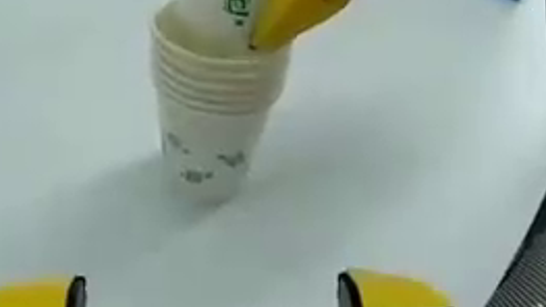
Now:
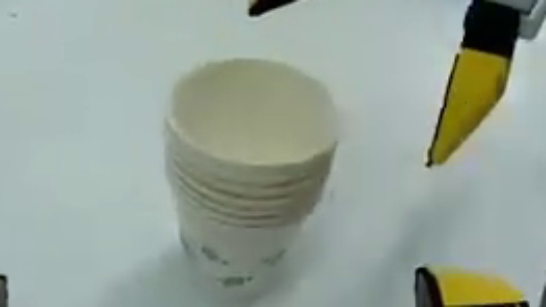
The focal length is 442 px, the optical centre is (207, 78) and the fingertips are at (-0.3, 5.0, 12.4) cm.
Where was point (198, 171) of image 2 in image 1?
[182, 74]
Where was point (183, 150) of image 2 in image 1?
[171, 58]
